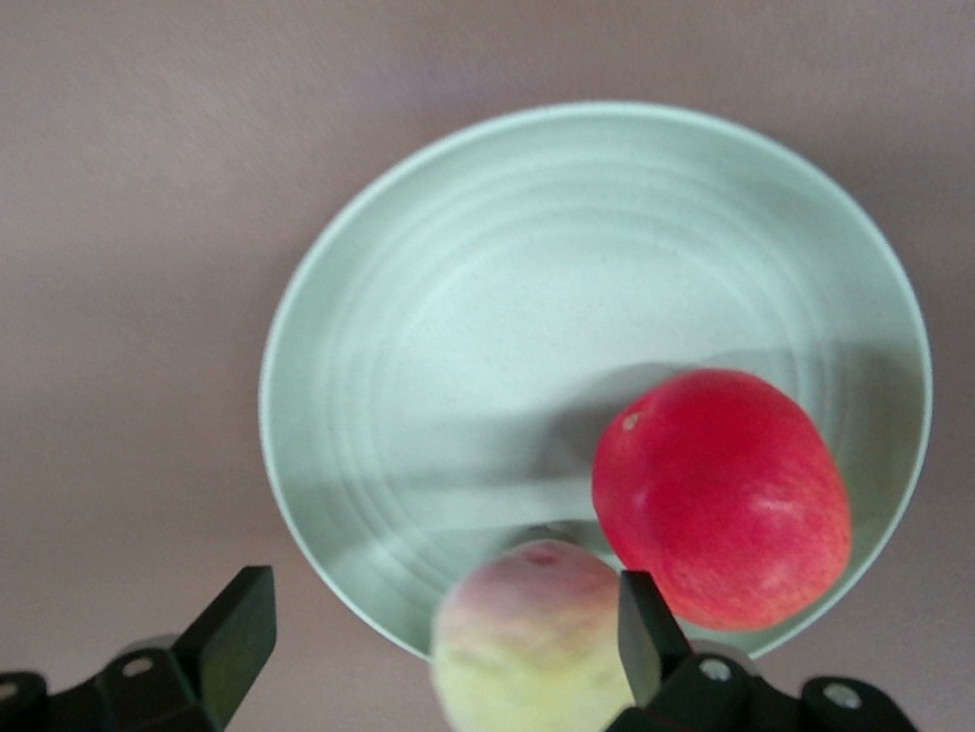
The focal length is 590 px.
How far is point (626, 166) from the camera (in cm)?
18.2
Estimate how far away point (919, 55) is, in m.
0.176
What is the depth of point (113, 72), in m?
0.193
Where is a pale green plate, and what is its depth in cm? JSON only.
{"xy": [456, 368], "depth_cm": 21.7}
